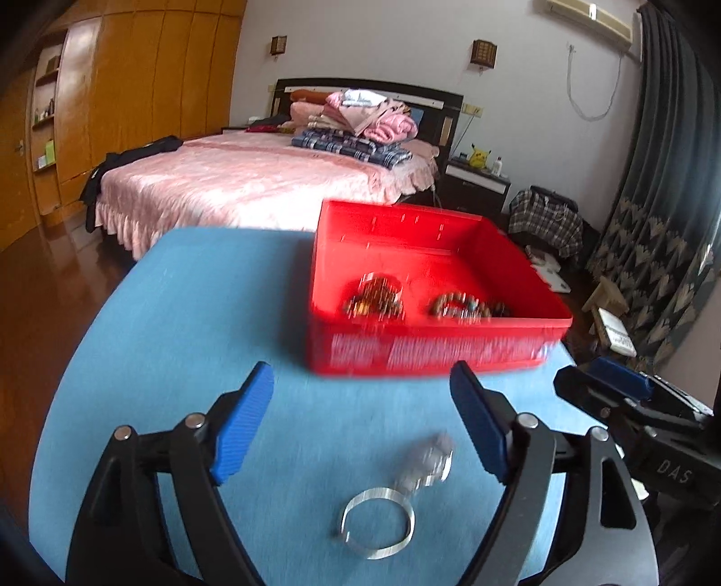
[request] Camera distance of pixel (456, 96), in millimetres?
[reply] I'd estimate 1734 millimetres.
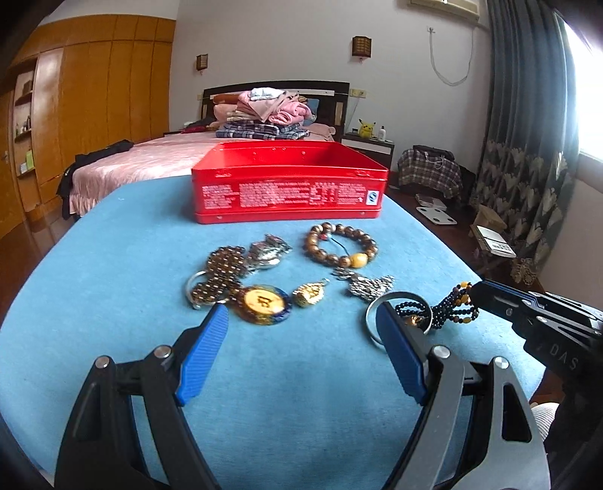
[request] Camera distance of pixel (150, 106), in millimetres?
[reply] I'd estimate 2414 millimetres.
